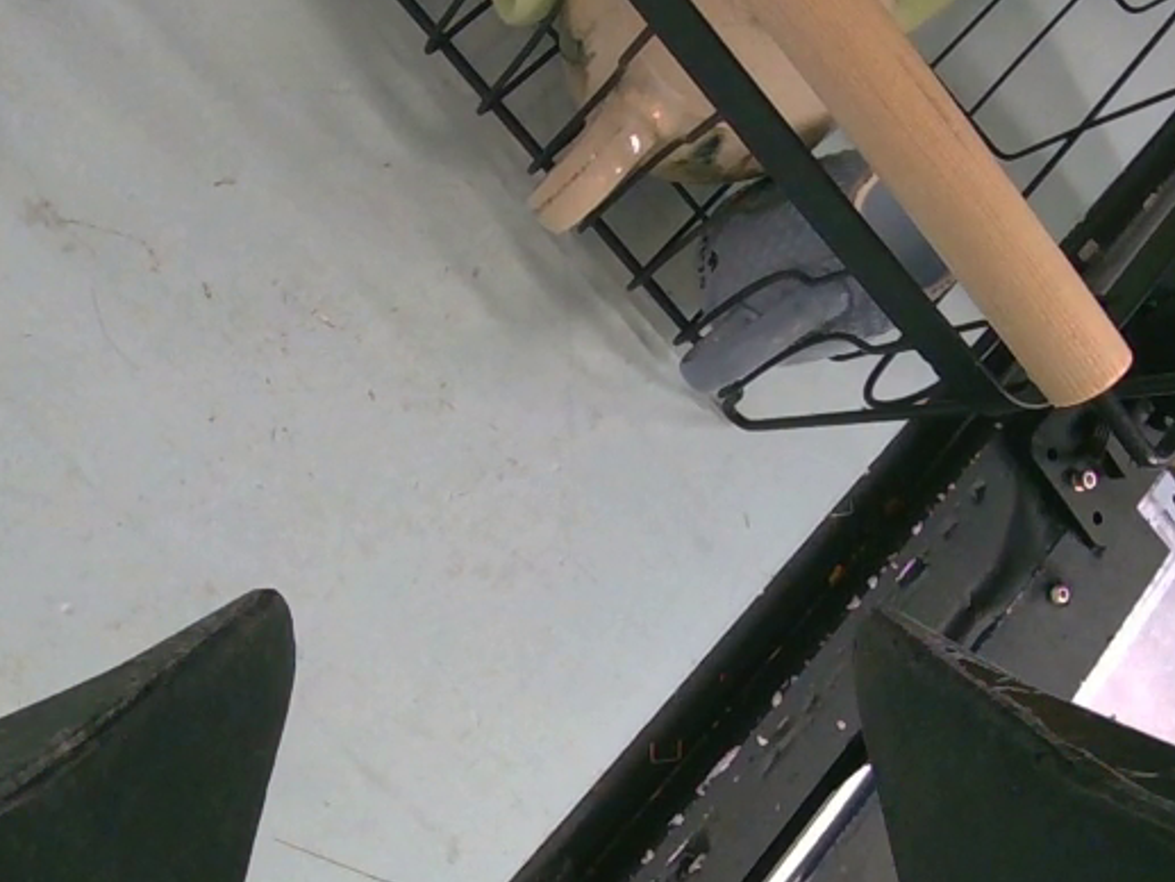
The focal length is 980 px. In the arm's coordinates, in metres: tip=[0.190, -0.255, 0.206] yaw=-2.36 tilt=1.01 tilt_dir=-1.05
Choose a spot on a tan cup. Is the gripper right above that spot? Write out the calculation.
Tan cup: pixel (655, 112)
Spot straight below the gripper: (353, 607)
Offset right in the picture ~ 0.072 m
Offset up in the picture ~ 0.147 m
Picture right, in the arm's axes = (cos(yaw), sin(yaw)) = (cos(-2.36), sin(-2.36)) = (-0.710, -0.704)
Picture up, in the arm's axes = (-sin(yaw), cos(yaw)) = (0.704, -0.710)
Move = offset right * picture right + offset up * picture up = 0.072 * (-0.710, -0.704) + 0.147 * (0.704, -0.710) = (0.052, -0.155) m
Goal = tip + move = (0.190, -0.255) + (0.052, -0.155) = (0.242, -0.410) m
Length of the move = sqrt(0.052**2 + (-0.155)**2) = 0.163 m
Lined up (within 0.02 m)? 0.163 >= 0.02, so no
